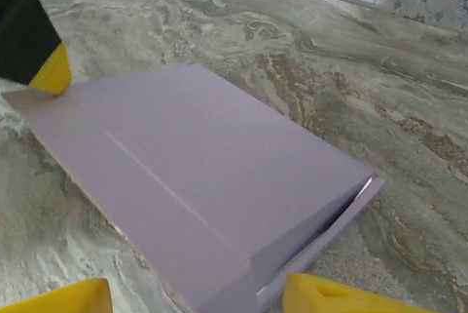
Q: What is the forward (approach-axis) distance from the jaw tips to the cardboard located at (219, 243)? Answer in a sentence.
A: The cardboard lies ahead of the gripper tips, along the gripper axis, by 6.9cm.
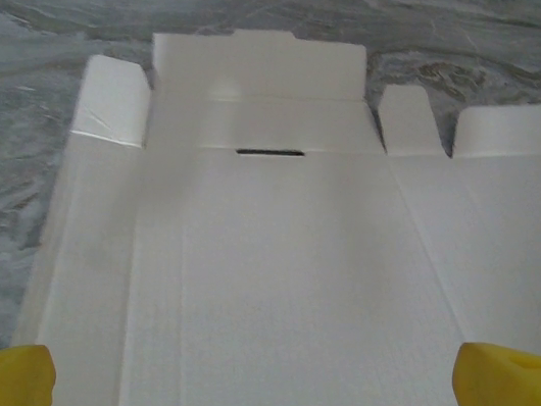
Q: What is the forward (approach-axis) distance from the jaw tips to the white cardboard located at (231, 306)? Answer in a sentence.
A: The white cardboard located at (231, 306) lies ahead of the gripper tips, along the gripper axis, by 7.3cm.
